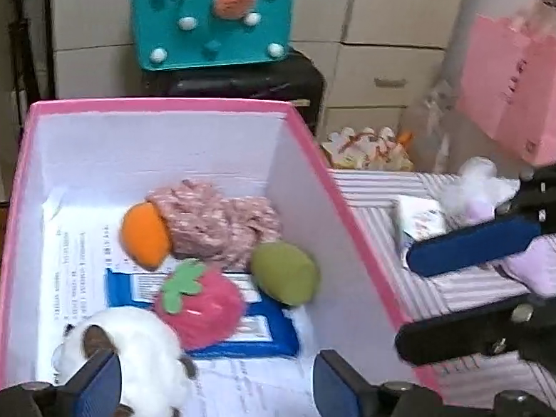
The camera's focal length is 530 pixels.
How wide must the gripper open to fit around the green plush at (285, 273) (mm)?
Roughly 55mm.

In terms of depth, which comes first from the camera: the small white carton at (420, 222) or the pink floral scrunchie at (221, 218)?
the pink floral scrunchie

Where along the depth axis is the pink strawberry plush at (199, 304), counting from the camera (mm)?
Approximately 323mm.

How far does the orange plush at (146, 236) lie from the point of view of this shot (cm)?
That's 40.0cm.

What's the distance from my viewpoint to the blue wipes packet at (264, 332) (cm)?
Approximately 36.0cm.

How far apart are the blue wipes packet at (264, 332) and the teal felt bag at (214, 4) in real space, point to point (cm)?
Roughly 69.6cm in a straight line.

